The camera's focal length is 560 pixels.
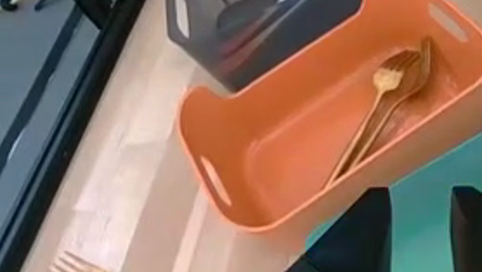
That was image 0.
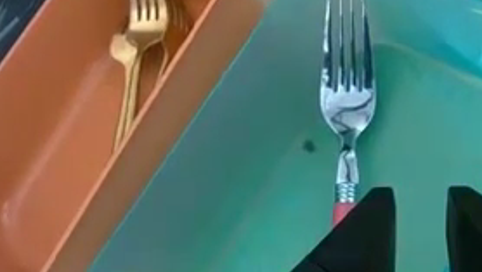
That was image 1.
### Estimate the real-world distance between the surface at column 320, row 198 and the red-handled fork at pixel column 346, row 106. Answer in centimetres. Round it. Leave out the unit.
5

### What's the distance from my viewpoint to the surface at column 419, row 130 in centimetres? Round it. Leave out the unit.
26

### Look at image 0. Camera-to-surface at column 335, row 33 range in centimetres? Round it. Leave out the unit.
44

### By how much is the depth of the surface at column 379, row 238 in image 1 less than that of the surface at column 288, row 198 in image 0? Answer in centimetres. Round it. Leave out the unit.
35

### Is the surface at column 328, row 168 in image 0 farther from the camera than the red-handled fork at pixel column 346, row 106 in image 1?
Yes

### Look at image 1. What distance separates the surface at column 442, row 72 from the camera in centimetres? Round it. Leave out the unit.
26

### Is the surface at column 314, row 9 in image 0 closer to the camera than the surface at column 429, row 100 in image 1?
No

